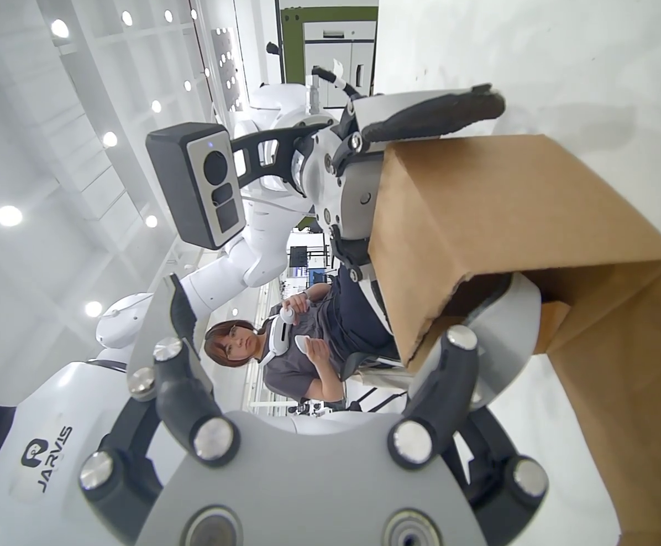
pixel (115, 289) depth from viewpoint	4.34 meters
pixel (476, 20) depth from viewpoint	0.15 meters
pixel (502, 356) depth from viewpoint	0.08 meters
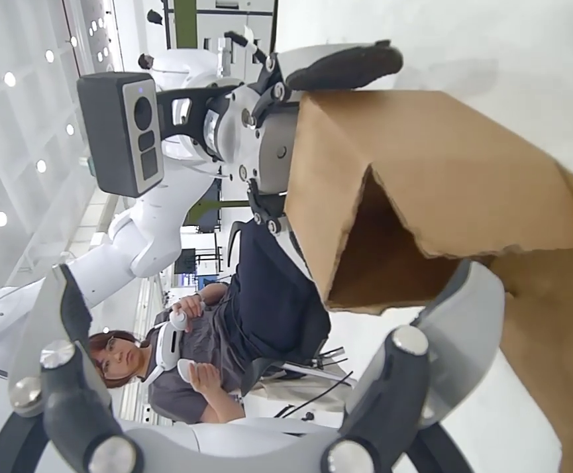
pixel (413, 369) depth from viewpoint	0.07 meters
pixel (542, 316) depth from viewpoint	0.13 meters
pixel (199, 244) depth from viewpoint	5.79 meters
